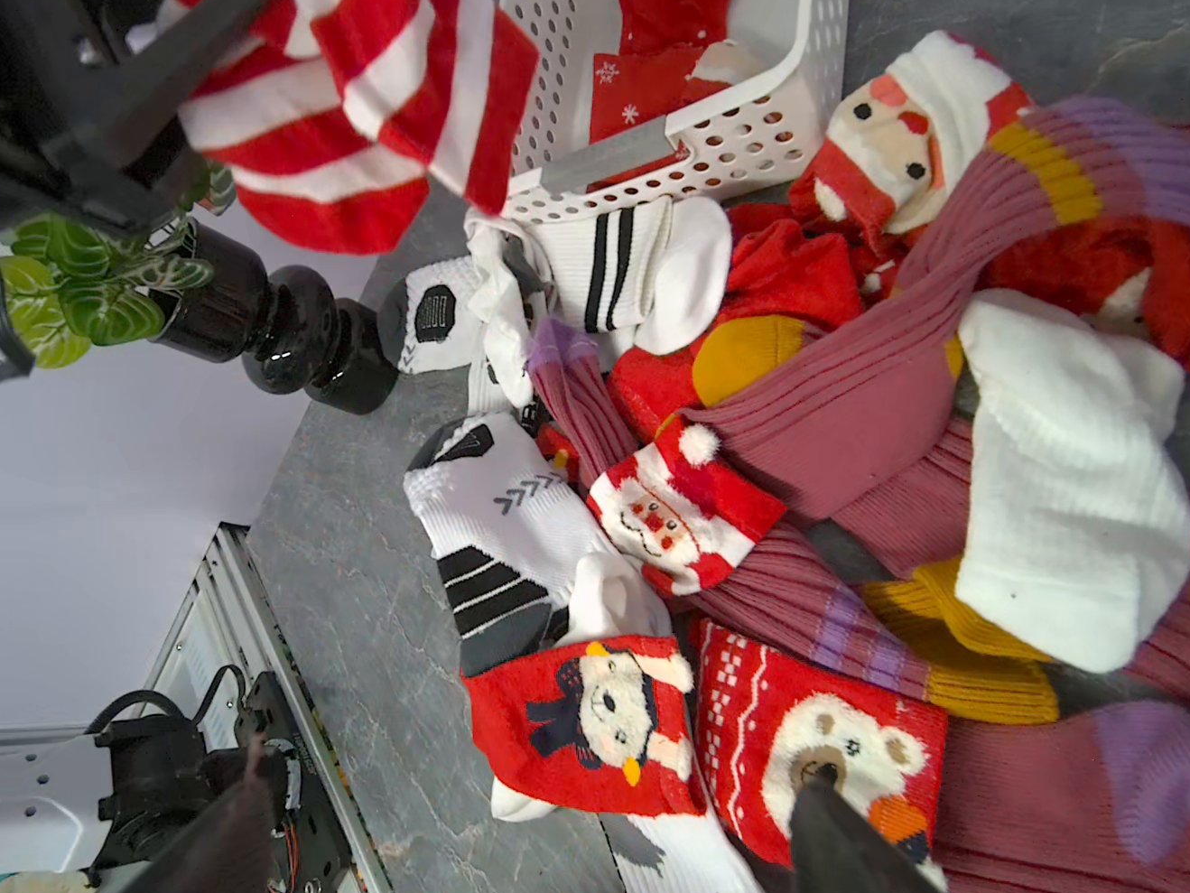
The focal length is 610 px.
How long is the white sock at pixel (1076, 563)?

I make the white sock at pixel (1076, 563) about 4.3 in.

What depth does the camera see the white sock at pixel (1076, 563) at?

Close to 7.7 in.

